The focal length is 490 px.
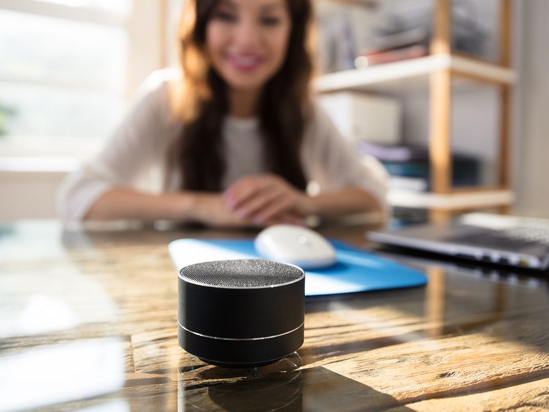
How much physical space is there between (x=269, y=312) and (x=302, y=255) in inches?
9.3

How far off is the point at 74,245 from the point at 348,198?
2.08 ft

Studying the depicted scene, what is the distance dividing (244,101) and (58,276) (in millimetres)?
1039

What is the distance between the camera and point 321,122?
1.48 meters

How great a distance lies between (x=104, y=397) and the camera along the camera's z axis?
0.23 m

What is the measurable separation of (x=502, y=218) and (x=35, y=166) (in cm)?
207

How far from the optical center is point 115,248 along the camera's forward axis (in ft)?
2.10

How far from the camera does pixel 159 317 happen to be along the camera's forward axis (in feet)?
1.16

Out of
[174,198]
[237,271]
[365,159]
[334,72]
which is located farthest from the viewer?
[334,72]

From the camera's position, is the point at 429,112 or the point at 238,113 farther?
the point at 429,112

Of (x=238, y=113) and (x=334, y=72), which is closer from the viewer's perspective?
(x=238, y=113)

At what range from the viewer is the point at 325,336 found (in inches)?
12.4

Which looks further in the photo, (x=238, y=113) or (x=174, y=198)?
(x=238, y=113)

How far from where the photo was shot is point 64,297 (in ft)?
1.32

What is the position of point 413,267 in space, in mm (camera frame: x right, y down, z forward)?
(159, 70, 555)

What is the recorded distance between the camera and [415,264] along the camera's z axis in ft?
1.87

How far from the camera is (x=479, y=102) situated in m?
1.93

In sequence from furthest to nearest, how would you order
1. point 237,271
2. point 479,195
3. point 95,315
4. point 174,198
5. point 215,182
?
point 479,195 → point 215,182 → point 174,198 → point 95,315 → point 237,271

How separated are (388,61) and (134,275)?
1586mm

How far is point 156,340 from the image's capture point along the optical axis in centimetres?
31

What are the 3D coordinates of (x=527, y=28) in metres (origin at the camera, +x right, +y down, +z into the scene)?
(0.94, -0.66, 1.79)

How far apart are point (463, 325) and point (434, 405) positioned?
5.5 inches

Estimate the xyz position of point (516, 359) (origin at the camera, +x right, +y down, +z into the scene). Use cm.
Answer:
(14, 9, 28)
